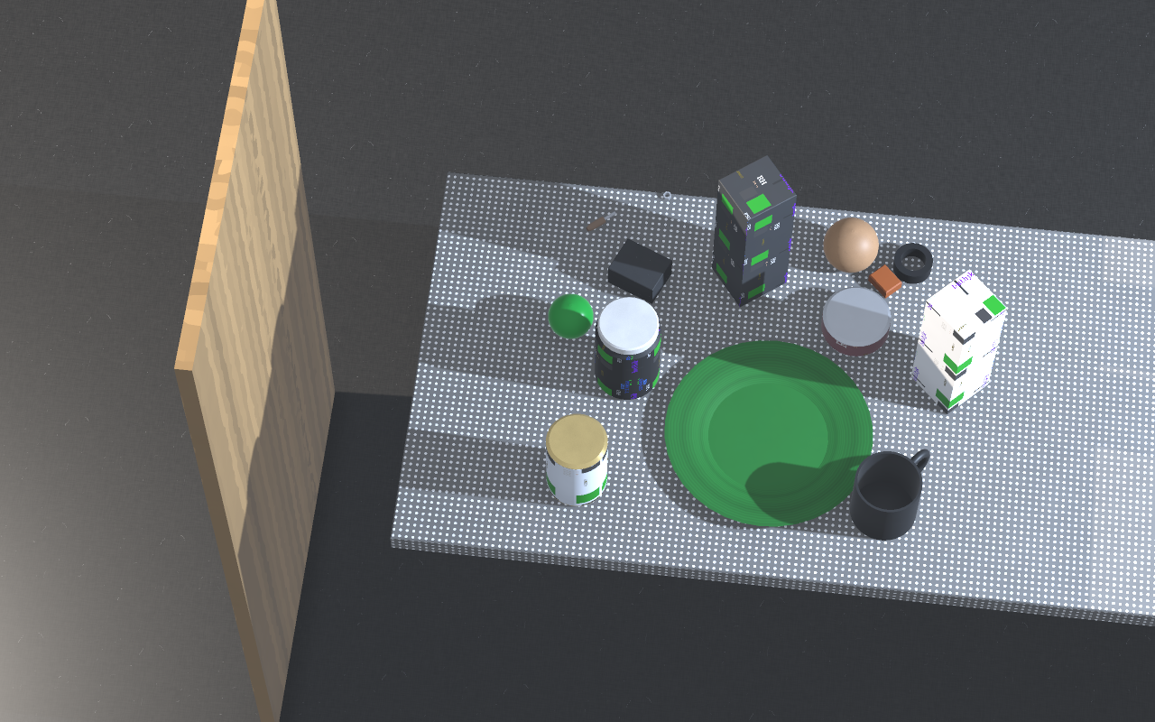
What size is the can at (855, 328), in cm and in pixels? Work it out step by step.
Real size ≈ 8.9 cm
Edges: (855, 287), (855, 356)
Size in the image = 356 − 287 = 69 px
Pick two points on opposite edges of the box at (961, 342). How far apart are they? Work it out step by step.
Real size ≈ 9.6 cm
Edges: (919, 332), (995, 351)
Size in the image = √((995 − 919)² + (351 − 332)²) = 78 px
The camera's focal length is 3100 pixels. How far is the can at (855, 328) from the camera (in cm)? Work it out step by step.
Depth = focal length × real size ÷ size in the image = 3100 × 8.9 ÷ 69 = 399.9 cm
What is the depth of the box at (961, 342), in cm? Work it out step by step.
Depth = focal length × real size ÷ size in the image = 3100 × 9.6 ÷ 78 = 381.5 cm
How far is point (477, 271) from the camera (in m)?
3.917
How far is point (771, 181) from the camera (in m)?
3.729
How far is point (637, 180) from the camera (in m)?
4.772
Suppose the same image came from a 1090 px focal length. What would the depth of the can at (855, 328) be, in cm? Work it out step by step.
Depth = focal length × real size ÷ size in the image = 1090 × 8.9 ÷ 69 = 140.6 cm
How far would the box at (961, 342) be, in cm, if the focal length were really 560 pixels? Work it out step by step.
Depth = focal length × real size ÷ size in the image = 560 × 9.6 ÷ 78 = 68.9 cm
